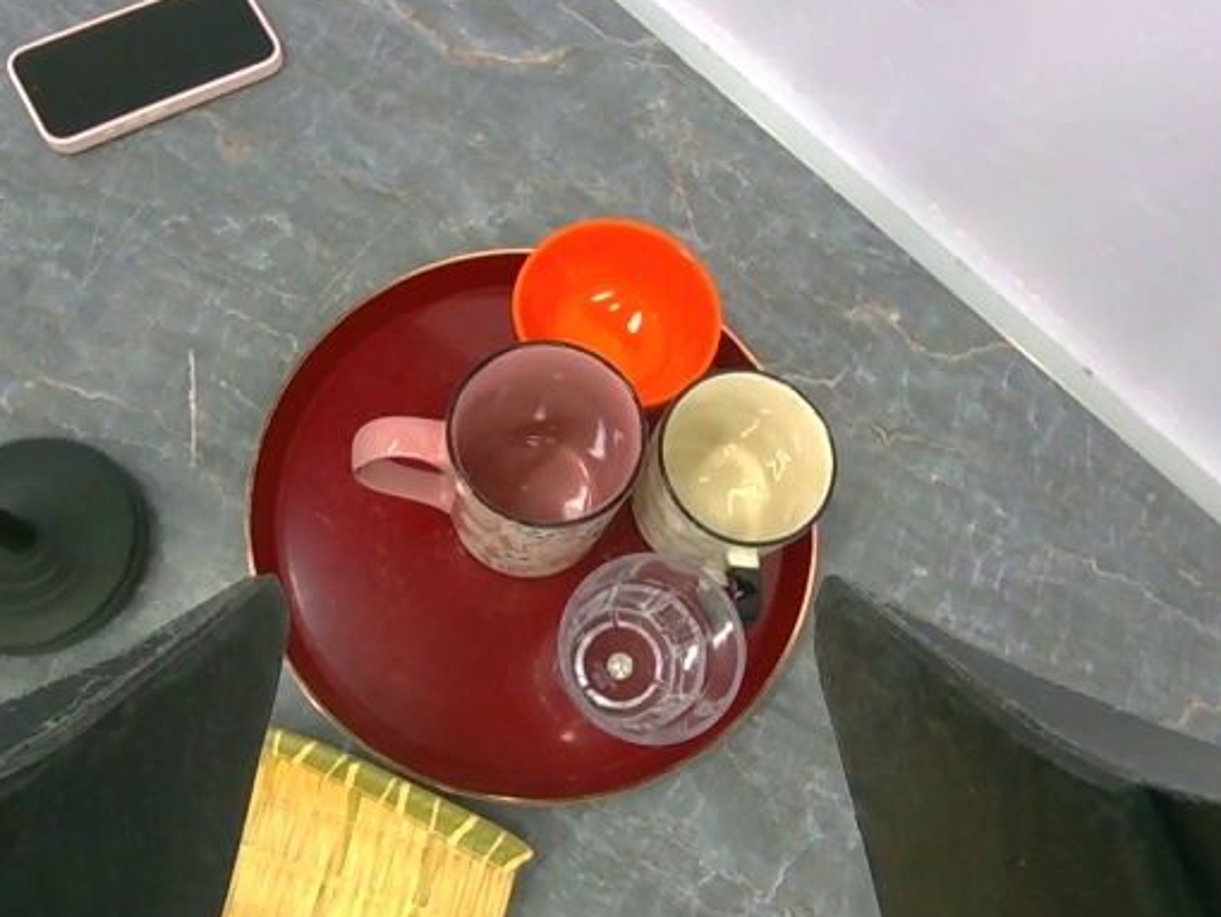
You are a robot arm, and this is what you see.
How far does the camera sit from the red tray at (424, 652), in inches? 19.1 in.
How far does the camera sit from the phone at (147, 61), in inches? 22.6 in.
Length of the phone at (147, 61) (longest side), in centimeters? Best guess, 15.5 cm.
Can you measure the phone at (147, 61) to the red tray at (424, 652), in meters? About 0.404 m, straight-line.
